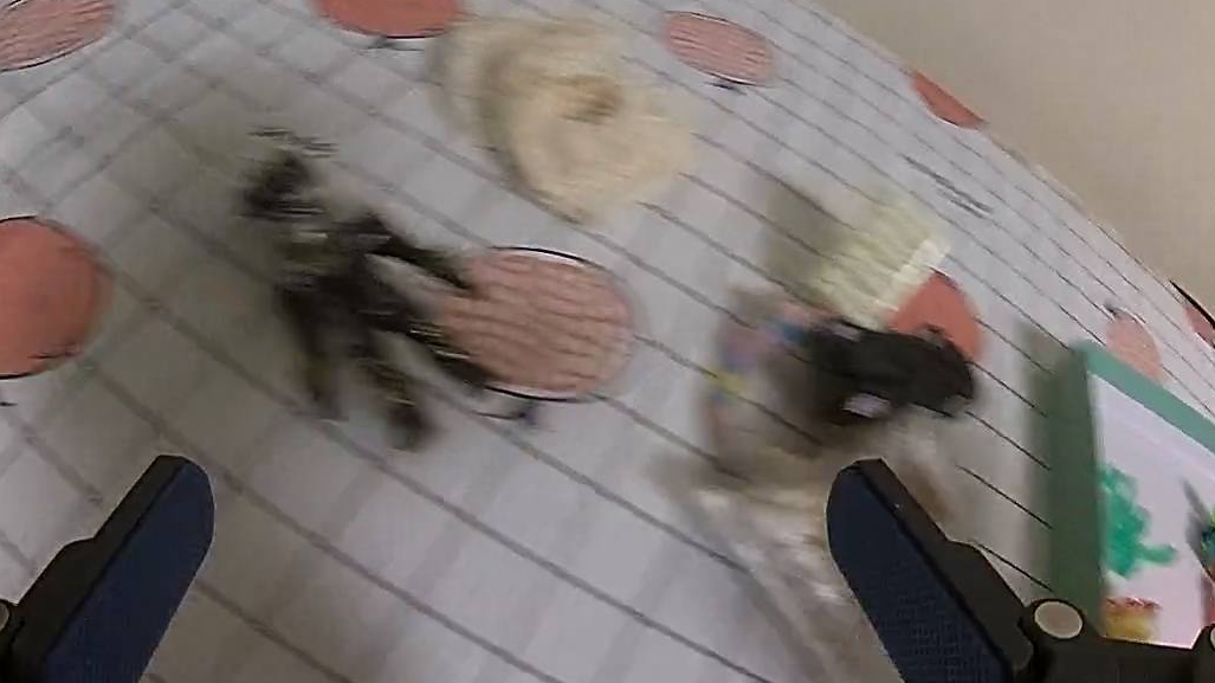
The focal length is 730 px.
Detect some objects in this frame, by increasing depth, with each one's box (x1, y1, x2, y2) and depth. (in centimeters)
- black toy figure: [243, 133, 490, 447], 20.0 cm
- black toy figure: [807, 320, 975, 425], 21.8 cm
- beige cloth scrunchie: [441, 17, 691, 223], 26.0 cm

